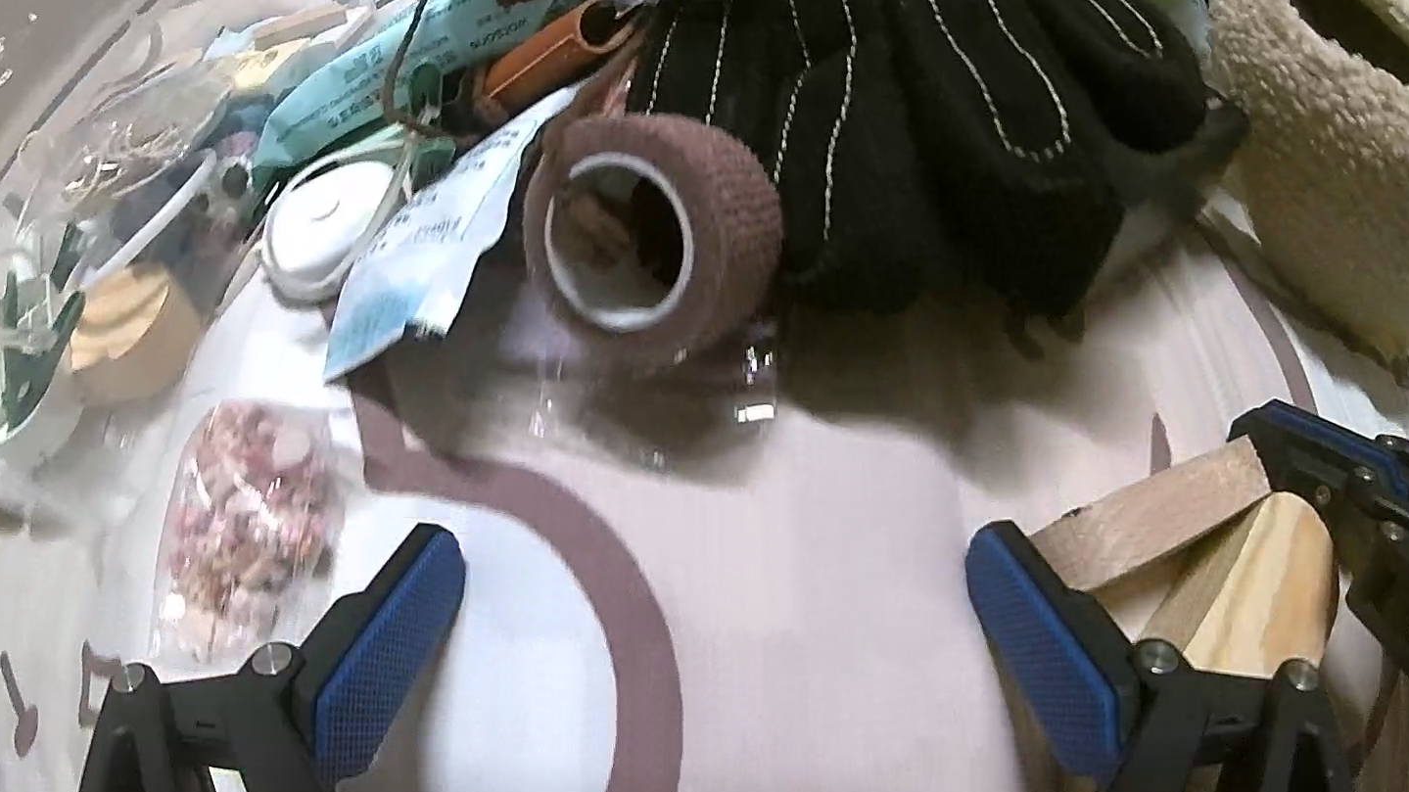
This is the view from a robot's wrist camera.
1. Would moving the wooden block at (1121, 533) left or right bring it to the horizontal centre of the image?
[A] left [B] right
A
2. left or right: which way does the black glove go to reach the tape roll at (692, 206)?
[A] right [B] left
B
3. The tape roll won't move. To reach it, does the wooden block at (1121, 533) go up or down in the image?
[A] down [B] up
B
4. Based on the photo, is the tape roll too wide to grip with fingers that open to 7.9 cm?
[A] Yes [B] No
B
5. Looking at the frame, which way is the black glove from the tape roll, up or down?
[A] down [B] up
B
